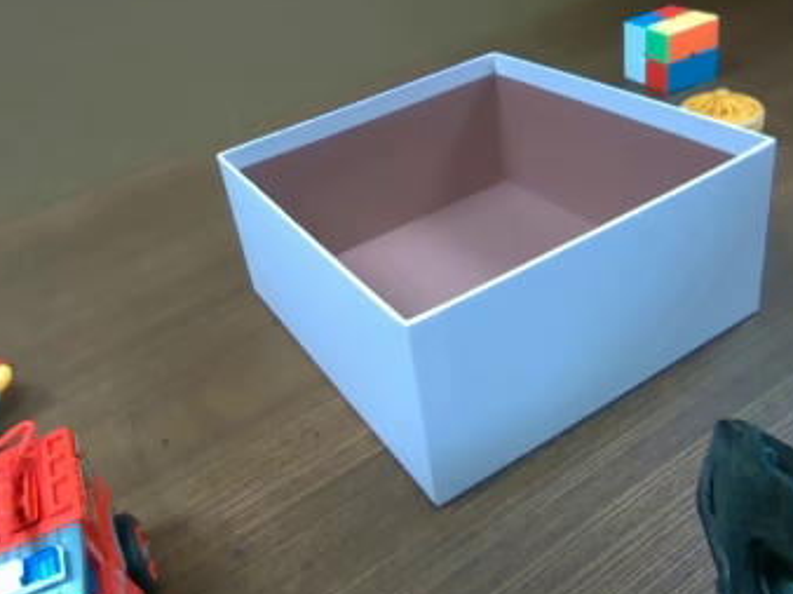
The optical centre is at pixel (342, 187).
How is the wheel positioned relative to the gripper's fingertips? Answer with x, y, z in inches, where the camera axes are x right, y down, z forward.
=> (-2.9, 3.7, 7.1)
